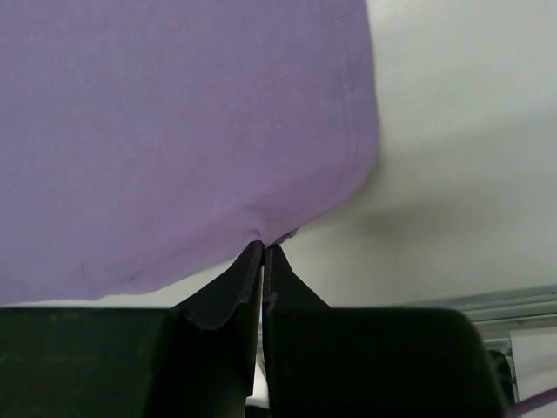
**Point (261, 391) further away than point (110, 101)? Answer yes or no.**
yes

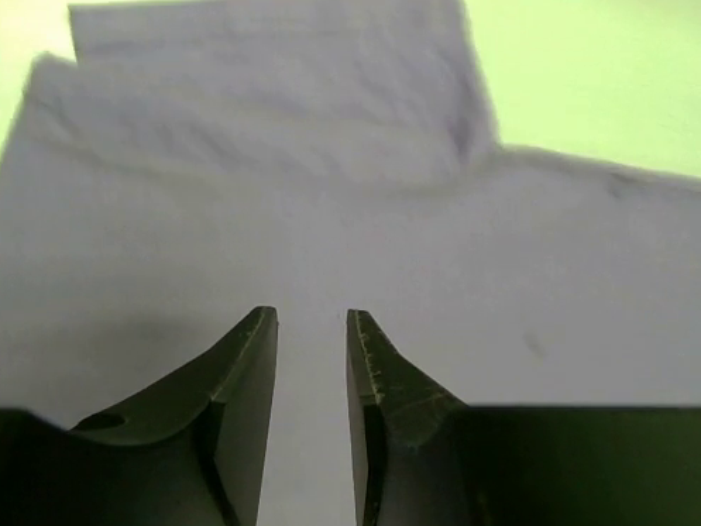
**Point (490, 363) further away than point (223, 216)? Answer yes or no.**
yes

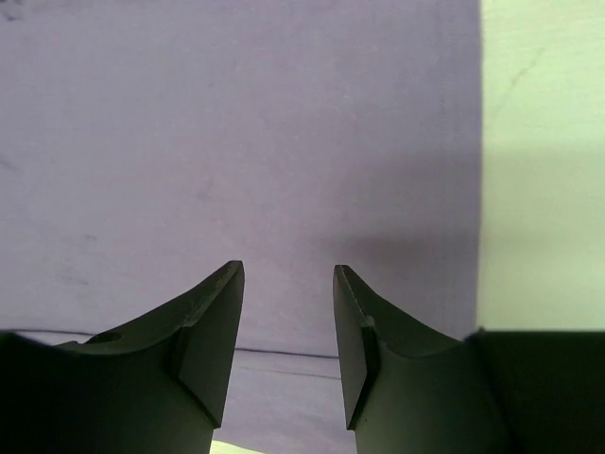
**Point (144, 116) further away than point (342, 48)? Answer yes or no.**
yes

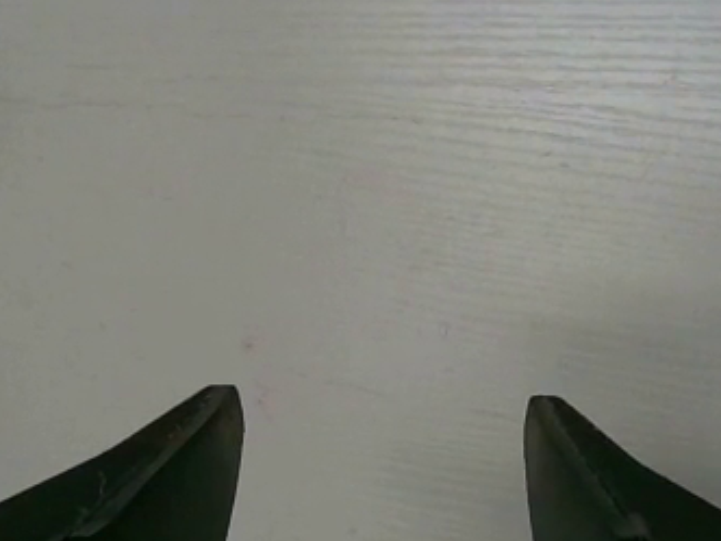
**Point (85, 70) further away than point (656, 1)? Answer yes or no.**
yes

